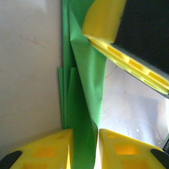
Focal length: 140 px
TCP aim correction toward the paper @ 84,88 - 0 cm left and 3 cm up
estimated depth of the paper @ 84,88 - 9 cm
